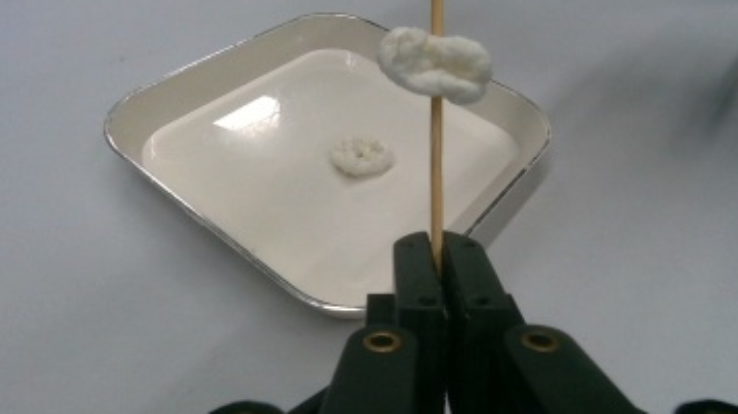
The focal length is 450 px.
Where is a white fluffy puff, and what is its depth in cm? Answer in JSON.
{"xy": [436, 65], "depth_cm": 11.4}
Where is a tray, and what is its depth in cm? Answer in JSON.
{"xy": [229, 131], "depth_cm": 20.7}
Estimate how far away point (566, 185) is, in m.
0.21
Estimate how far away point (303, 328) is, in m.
0.15
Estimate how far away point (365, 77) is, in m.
0.24
